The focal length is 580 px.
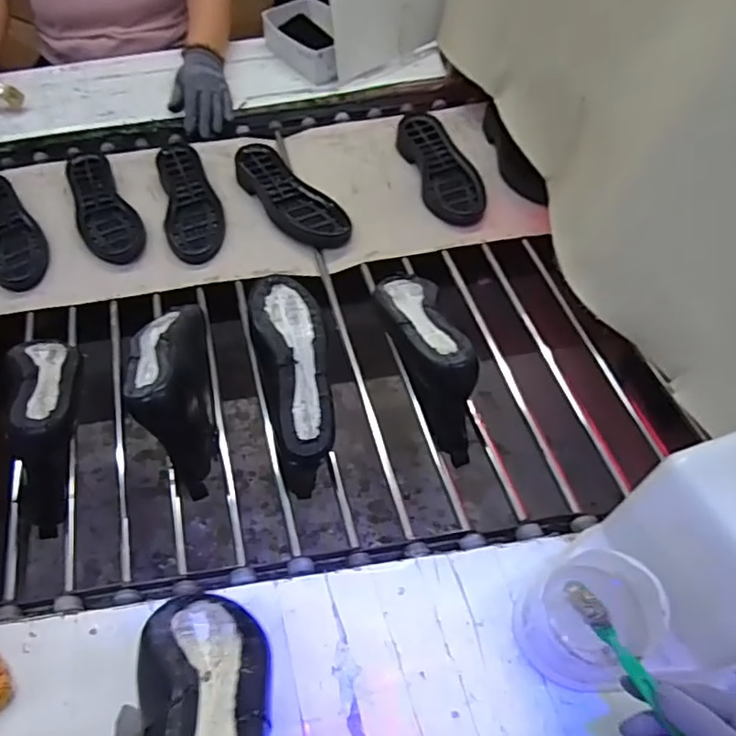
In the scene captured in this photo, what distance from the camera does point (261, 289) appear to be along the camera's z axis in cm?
68.7

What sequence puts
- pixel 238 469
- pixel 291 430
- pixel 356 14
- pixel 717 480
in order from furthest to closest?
pixel 356 14
pixel 238 469
pixel 291 430
pixel 717 480

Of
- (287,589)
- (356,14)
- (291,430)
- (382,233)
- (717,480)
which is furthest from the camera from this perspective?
(356,14)

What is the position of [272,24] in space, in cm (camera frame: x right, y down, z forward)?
(-19.6, -62.9, 115.8)

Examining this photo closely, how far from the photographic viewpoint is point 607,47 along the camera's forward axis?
83.5 centimetres

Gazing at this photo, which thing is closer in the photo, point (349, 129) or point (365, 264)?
point (365, 264)

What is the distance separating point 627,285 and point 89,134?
0.890 meters

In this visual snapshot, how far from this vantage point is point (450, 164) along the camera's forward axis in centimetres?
97.4

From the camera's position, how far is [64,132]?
1.005m

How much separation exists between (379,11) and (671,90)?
658 millimetres

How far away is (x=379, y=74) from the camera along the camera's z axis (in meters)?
1.136

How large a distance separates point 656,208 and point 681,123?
0.229 feet

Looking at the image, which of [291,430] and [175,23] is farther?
[175,23]

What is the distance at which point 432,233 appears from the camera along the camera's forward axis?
896 mm

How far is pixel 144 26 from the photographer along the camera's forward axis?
1132 mm

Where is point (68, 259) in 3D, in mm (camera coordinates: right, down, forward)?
(-449, -157, 826)

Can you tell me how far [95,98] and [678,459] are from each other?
1059mm

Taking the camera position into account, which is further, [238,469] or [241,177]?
[241,177]

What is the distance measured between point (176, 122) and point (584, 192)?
688mm

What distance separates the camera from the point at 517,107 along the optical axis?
3.176 ft

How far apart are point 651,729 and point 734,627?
92 millimetres

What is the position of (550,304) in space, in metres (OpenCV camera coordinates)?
(0.227, -0.074, 0.818)

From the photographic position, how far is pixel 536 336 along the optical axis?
77.7 centimetres
